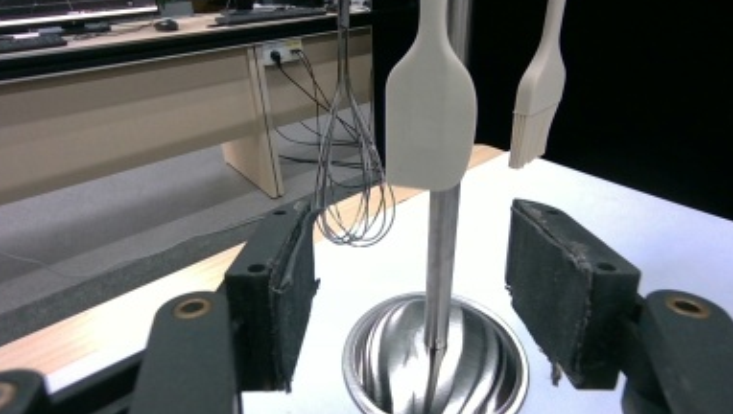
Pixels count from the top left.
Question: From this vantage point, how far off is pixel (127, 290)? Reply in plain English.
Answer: I'd say 143.4cm.

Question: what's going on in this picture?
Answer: a dark gripper is open in front of a metal stand with a whisk, a spatula and a pastry brush hanging around it, with a desk in the background.

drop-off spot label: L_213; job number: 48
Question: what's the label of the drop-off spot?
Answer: the drop-off spot is labelled L_213.

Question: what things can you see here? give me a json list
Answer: ["whisk", "spatula", "pastry brush", "metal pole", "round shiny metal base", "white tabletop", "gripper jaws", "desk", "keyboard", "mouse", "cables"]

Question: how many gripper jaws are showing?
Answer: two of them

